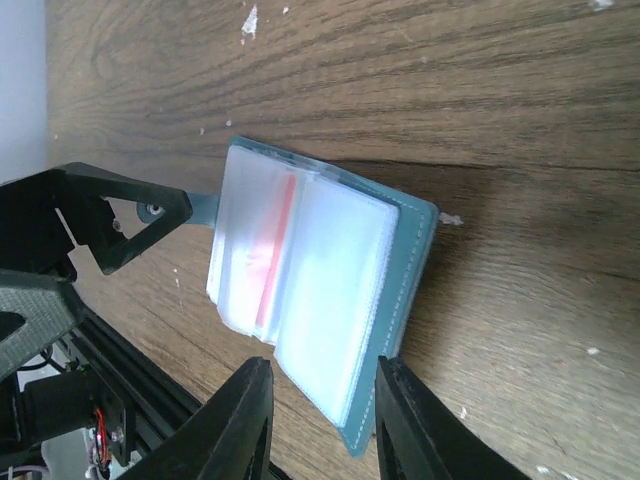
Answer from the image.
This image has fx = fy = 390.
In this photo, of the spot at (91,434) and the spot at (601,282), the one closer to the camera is the spot at (601,282).
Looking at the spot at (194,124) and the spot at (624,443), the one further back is the spot at (194,124).
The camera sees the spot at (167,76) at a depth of 30.1 cm.
